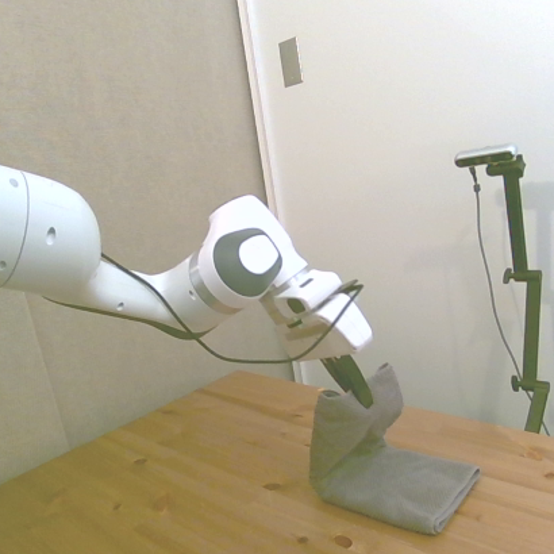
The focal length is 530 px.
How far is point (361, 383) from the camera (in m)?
0.77
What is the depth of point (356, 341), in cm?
67.7
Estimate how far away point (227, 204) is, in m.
0.70
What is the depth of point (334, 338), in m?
0.71
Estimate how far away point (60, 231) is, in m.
0.47
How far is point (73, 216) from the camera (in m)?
0.49
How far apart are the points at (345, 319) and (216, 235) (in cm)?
19.0
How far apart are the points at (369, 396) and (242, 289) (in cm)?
26.8
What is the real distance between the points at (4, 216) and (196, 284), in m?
0.24
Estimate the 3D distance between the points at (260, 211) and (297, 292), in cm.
12.0
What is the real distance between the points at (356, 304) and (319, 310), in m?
0.05
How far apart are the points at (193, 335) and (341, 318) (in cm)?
20.1
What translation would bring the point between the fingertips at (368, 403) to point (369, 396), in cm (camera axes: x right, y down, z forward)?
0.1, -1.1, -0.8
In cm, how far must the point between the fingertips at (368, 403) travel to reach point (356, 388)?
3.8
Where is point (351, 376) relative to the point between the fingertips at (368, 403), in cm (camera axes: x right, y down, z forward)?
-2.6, -4.3, -2.5
